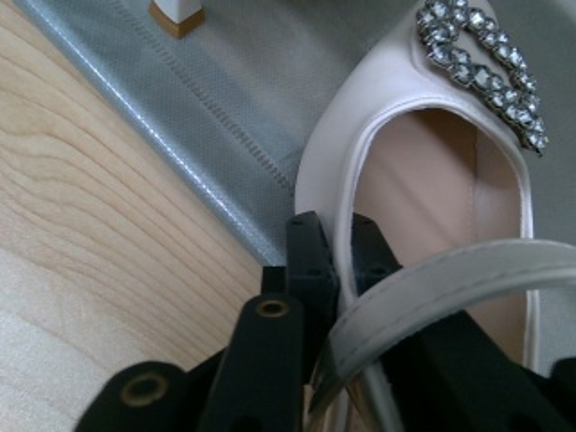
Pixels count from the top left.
- 0.1 metres: is the strap near column 490, row 278 farther than that from the camera?
A: No
B: Yes
- A
- Check whether the jewelled buckle near column 481, row 69 lies at a greater depth than pixel column 416, row 207.
A: Yes
B: No
- B
- Estimate the real-world distance between the jewelled buckle near column 481, row 69 and the cream shoe near column 416, row 170.
A: 0.045 metres
B: 0.133 metres
C: 0.077 metres
- A
- Is it pixel column 467, row 287 or the cream shoe near column 416, row 170 that's farther from the camera?
A: the cream shoe near column 416, row 170
B: pixel column 467, row 287
- A
- whether pixel column 513, row 306 is farther from the viewer than pixel column 283, row 33
A: No
B: Yes
- A
- Camera-to-pixel column 105, row 265 range?
A: 0.221 metres
B: 0.129 metres
- B
- How far away from the viewer does pixel column 2, row 166 sit?
A: 0.086 metres
B: 0.128 metres
C: 0.058 metres
- B
- Guess how far pixel column 420, row 58 is from the lens.
A: 0.076 metres
B: 0.132 metres
- B
